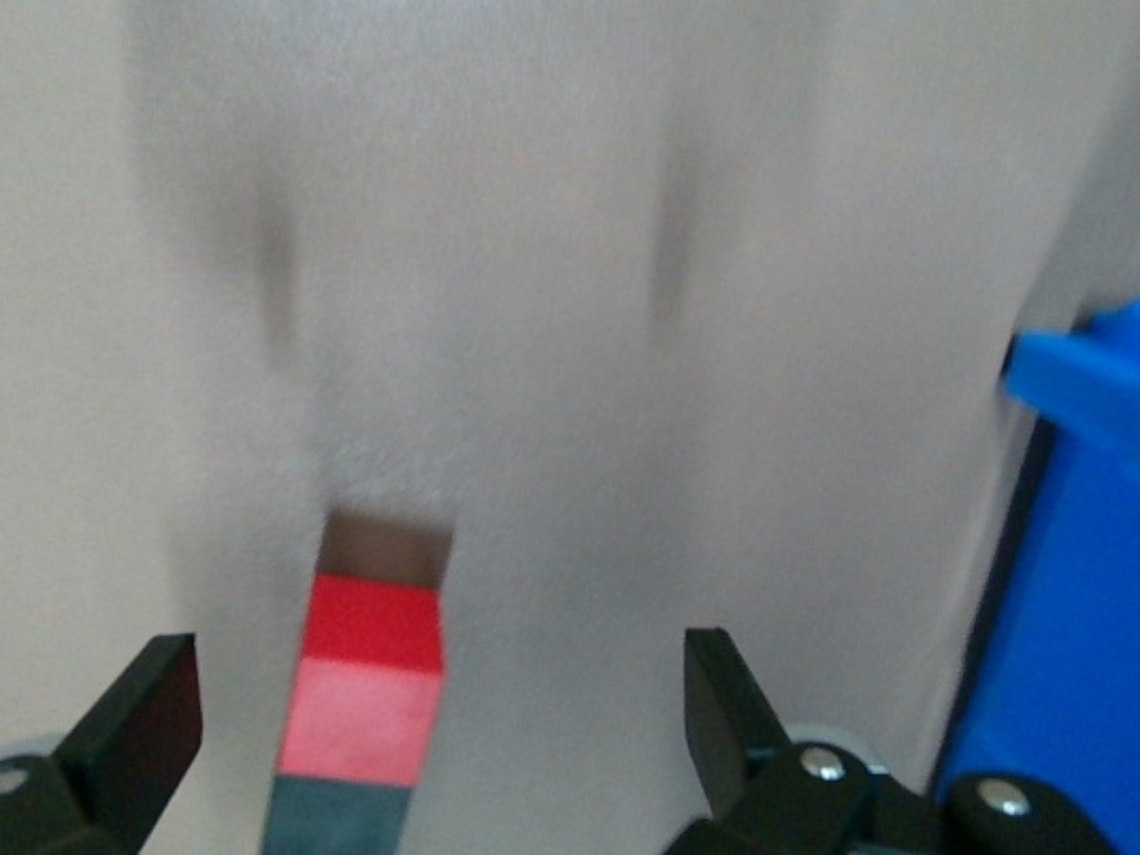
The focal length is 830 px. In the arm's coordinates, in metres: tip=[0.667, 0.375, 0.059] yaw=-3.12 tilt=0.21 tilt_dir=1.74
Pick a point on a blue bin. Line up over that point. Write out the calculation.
Blue bin: at (1072, 696)
Where the gripper would land: (447, 494)
Offset right in the picture: about 0.159 m
Offset up in the picture: about -0.042 m
Picture right, in the arm's axes = (cos(yaw), sin(yaw)) = (cos(-3.12), sin(-3.12)) = (-1.000, -0.022)
Picture up, in the arm's axes = (-sin(yaw), cos(yaw)) = (0.022, -1.000)
Move = offset right * picture right + offset up * picture up = 0.159 * (-1.000, -0.022) + (-0.042) * (0.022, -1.000) = (-0.160, 0.039) m
New position = tip + move = (0.667, 0.375) + (-0.160, 0.039) = (0.507, 0.414) m
Length of the move = sqrt((-0.160)^2 + 0.039^2) = 0.165 m
Lined up to begin with (within 0.02 m)? 0.165 >= 0.02, so no
